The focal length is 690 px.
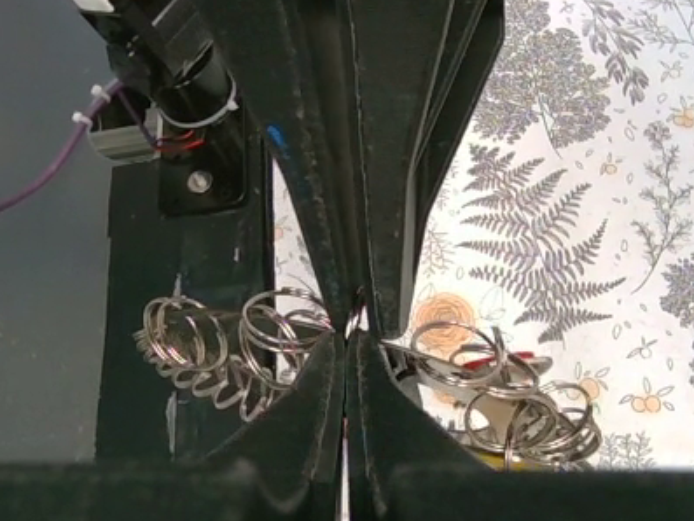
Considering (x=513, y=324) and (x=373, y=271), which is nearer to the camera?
(x=373, y=271)

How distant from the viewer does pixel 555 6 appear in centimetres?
54.0

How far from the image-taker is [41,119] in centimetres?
59.4

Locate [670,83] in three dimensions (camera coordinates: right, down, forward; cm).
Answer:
(23.5, -12.9, 49.2)

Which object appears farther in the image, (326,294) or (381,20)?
(326,294)

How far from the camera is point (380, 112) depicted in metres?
0.117

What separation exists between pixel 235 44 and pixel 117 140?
484 mm

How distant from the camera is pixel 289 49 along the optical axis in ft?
0.370

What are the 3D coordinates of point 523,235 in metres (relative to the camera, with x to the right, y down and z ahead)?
(0.120, -0.017, 0.466)

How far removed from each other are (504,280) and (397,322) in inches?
12.71

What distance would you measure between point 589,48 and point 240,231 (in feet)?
0.980

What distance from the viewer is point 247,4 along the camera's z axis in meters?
0.108

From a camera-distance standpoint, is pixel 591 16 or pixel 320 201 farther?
pixel 591 16

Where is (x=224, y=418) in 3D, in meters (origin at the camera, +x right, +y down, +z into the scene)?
(-0.080, 0.104, 0.453)

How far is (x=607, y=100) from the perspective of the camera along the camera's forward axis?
0.497 meters

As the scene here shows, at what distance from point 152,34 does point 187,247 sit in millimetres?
156

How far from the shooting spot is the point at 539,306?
1.454 feet

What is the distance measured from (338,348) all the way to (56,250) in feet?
1.513

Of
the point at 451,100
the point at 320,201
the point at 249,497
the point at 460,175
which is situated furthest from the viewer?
the point at 460,175

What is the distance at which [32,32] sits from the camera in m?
0.641

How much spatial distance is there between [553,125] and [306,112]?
0.413 meters

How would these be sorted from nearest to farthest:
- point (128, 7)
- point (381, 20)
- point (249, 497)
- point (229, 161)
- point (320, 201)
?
point (249, 497) → point (381, 20) → point (320, 201) → point (128, 7) → point (229, 161)

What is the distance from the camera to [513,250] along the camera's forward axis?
0.462 meters
